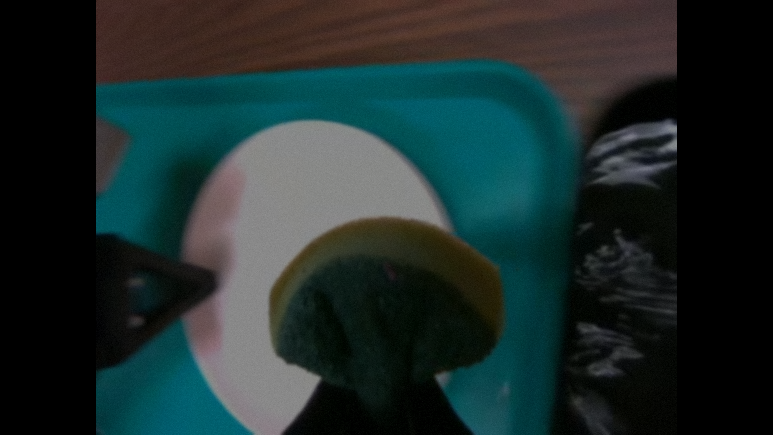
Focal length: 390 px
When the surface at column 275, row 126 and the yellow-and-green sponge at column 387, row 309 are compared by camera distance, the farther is the surface at column 275, row 126.
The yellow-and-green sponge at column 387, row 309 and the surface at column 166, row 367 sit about 0.285 m from each other.
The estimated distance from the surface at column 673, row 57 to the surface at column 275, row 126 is 0.216 m.
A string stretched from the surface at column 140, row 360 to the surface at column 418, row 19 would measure 0.318 m.
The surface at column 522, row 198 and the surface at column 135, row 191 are 0.293 m apart.
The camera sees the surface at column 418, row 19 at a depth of 0.222 m.
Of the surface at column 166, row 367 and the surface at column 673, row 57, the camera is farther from the surface at column 166, row 367.
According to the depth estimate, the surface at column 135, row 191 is 0.310 m from the camera.
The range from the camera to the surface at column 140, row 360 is 0.300 m.
